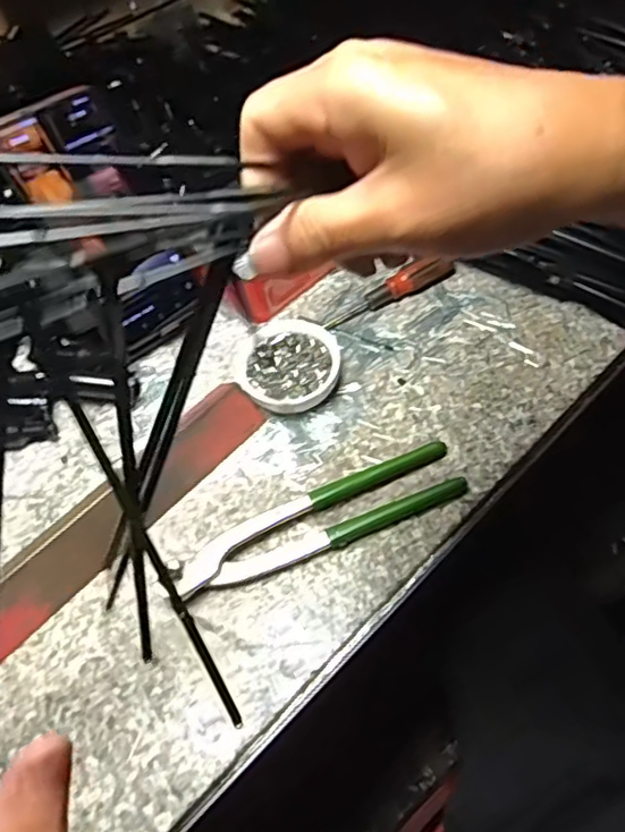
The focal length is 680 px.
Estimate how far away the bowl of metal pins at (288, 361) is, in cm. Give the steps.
Edges: (238, 367), (341, 367)
Physical size ≈ 7.7 cm
Size in the image = 341 − 238 = 103 px
Distance from the camera = focal length × physical size ÷ size in the image = 680 × 7.7 ÷ 103 = 50.8 cm
